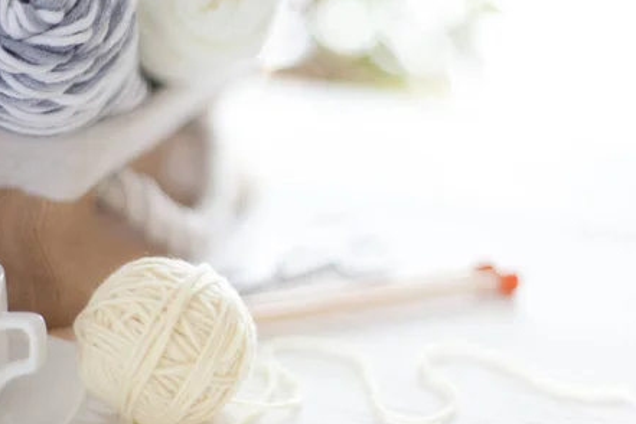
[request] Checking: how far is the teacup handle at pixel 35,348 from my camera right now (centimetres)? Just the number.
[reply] 58.3
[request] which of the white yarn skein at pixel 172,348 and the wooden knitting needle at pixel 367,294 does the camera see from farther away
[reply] wooden knitting needle
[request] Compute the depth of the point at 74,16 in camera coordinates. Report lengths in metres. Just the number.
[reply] 0.593
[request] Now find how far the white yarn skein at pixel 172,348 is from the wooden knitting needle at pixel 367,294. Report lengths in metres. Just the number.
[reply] 0.153
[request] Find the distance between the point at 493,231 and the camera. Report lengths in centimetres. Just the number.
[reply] 80.8
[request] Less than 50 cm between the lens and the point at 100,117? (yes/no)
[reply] no
